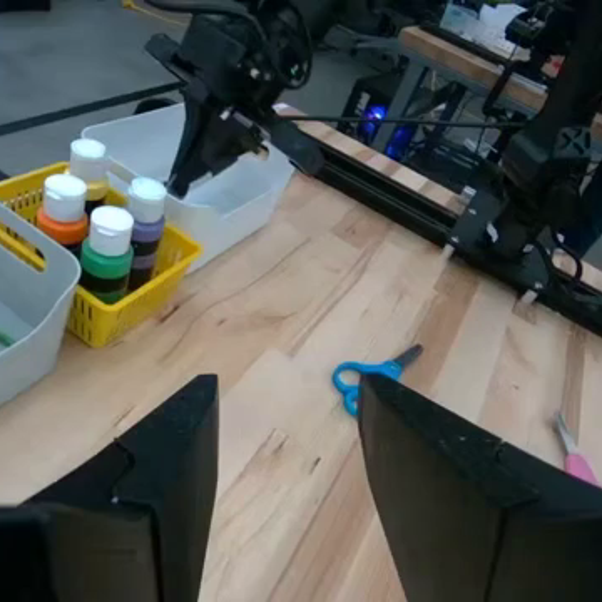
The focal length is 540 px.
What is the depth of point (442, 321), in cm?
55.2
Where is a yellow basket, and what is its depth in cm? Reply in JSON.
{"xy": [101, 320], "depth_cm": 36.3}
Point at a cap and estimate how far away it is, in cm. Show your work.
Pixel: (112, 219)
Edge pixels: (111, 206), (111, 255)
Apparent size = 255 - 206 = 49 px
True size ≈ 3.2 cm
Distance from the camera = focal length × true size / apparent size = 540 × 3.2 / 49 = 35.3 cm
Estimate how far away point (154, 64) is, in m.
3.27
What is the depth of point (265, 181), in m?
0.58
